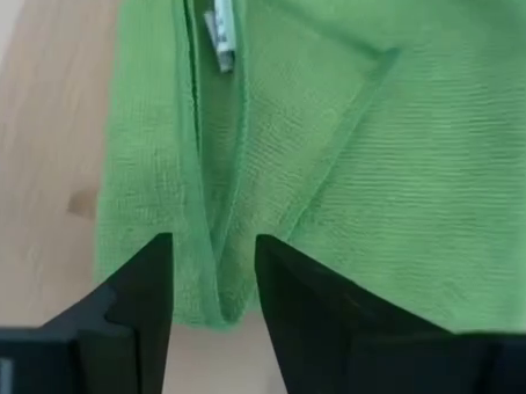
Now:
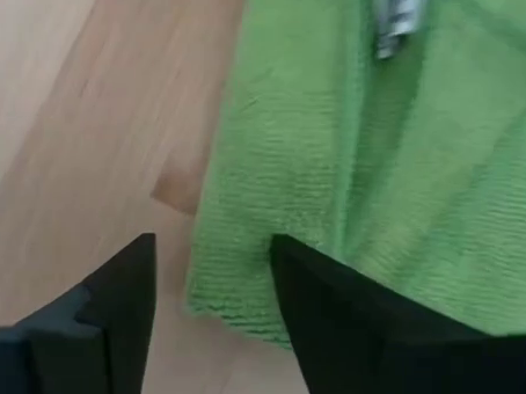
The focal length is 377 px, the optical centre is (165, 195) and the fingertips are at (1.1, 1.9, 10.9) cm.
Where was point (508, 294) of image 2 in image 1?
[359, 254]
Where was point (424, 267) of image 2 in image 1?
[290, 239]
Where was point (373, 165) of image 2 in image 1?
[229, 160]
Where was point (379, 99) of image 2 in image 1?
[229, 104]
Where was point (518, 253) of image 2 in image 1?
[371, 217]
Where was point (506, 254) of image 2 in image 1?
[360, 220]
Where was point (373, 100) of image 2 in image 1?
[224, 107]
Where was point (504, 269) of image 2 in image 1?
[357, 233]
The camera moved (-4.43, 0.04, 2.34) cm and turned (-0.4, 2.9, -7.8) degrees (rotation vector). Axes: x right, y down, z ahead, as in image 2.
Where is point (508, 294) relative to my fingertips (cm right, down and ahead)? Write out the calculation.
Match in image 1: (359, 254)
Lens distortion: small
Corrected for the turn = (359, 254) rotated by (0.4, -2.9, 7.8) degrees = (326, 274)
Disparity in x = 326 - 508 = -182 px
Pixels from centre = 326 - 165 = 161 px
Depth = (focal length · move right - pixels from centre · move ahead) / disparity = (377 · (-4.43) - 161 · 2.34) / (-182) = (-1670.11 - 376.74) / (-182) = -2046.85 / (-182) = 11.2 cm
Right of the camera = (x - centre x) · depth / focal length = (508 - 165) · 11.2 / 377 = 10.2 cm
Down from the camera = (y - centre y) · depth / focal length = (294 - 195) · 11.2 / 377 = 2.9 cm
From the fingertips = (right, down, depth) - fingertips = (10.2, 2.9, 11.2) - (1.1, 1.9, 10.9) = (9.1, 1.0, 0.3) cm
Between the fingers? no
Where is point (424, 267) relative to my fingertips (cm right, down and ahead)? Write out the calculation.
Match in image 1: (290, 239)
Lens distortion: small
Corrected for the turn = (290, 239) rotated by (0.4, -2.9, 7.8) degrees = (262, 251)
Disparity in x = 262 - 424 = -162 px
Pixels from centre = 262 - 165 = 97 px
Depth = (focal length · move right - pixels from centre · move ahead) / disparity = (377 · (-4.43) - 97 · 2.34) / (-162) = (-1670.11 - 226.98) / (-162) = -1897.09 / (-162) = 11.7 cm
Right of the camera ≈ 8.2 cm
Down from the camera ≈ 2.3 cm
From the fingertips = (right, down, depth) - fingertips = (8.2, 2.3, 11.7) - (1.1, 1.9, 10.9) = (7.1, 0.4, 0.8) cm
Between the fingers? no
